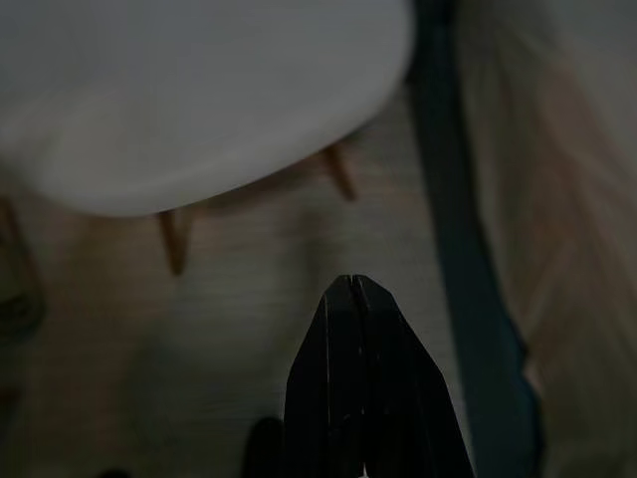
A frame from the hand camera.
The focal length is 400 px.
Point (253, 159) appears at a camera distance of 13.9 in.
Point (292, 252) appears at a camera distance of 32.0 in.
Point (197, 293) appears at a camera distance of 31.7 in.
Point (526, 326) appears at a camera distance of 16.6 in.
